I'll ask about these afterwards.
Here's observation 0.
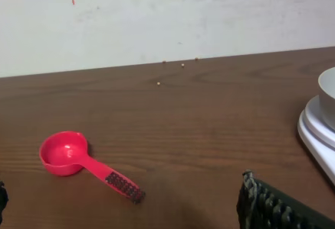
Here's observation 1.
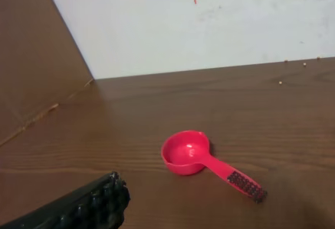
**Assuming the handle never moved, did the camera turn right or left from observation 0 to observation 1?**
Left.

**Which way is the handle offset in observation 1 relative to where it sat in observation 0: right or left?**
Right.

